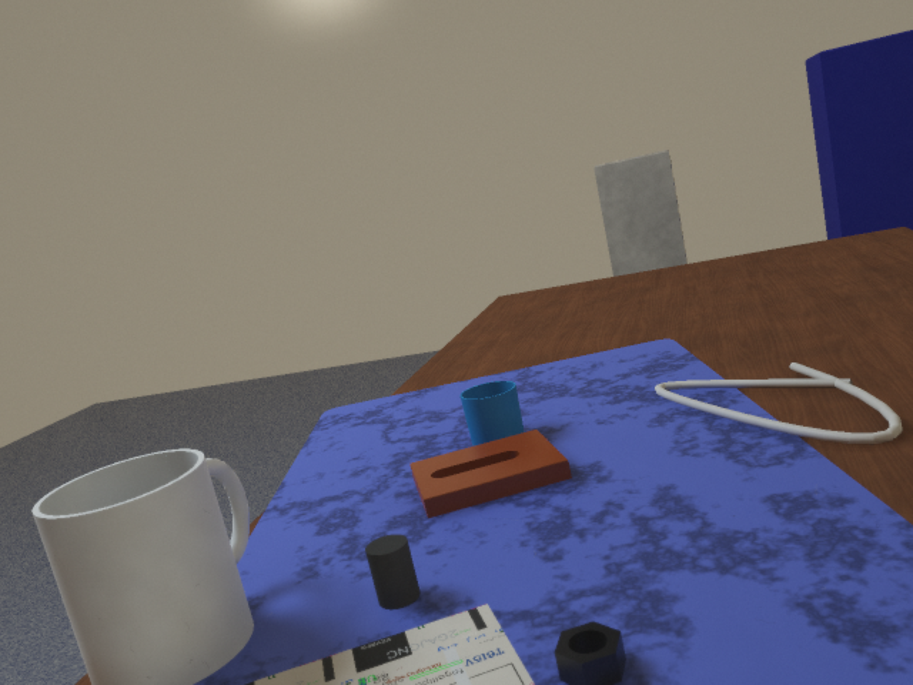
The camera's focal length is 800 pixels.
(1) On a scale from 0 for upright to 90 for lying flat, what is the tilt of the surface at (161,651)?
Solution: 0 degrees
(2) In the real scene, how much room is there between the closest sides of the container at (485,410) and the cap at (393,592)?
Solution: 0.203 m
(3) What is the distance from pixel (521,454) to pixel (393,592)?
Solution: 0.175 m
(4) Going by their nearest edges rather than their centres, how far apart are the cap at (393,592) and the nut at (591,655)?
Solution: 0.104 m
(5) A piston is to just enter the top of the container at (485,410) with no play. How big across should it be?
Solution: 0.043 m
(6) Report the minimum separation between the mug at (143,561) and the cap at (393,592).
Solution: 0.069 m
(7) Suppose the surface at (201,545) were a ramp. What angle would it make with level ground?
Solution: 90 degrees
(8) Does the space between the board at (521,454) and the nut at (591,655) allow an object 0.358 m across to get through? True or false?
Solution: false
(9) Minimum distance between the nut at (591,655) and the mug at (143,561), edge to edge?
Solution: 0.174 m
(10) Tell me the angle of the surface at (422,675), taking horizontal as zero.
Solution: 0 degrees
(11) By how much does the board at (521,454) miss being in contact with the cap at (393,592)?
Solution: 0.087 m
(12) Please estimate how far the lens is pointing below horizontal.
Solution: 11 degrees
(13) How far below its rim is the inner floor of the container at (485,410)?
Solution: 0.040 m
